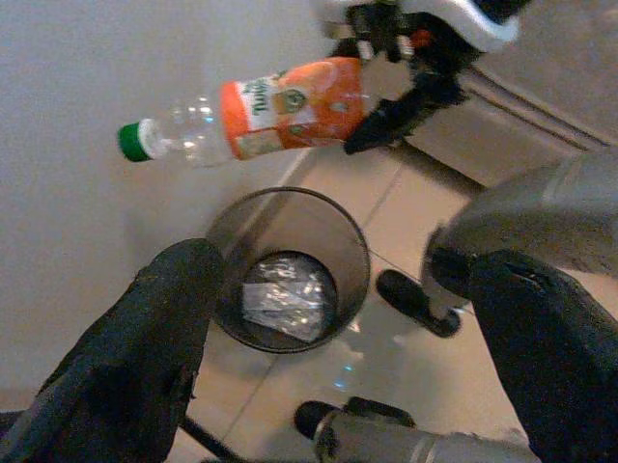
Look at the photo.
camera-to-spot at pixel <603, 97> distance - 60.4 cm
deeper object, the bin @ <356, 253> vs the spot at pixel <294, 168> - the spot at pixel <294, 168>
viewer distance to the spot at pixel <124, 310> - 6.7 cm
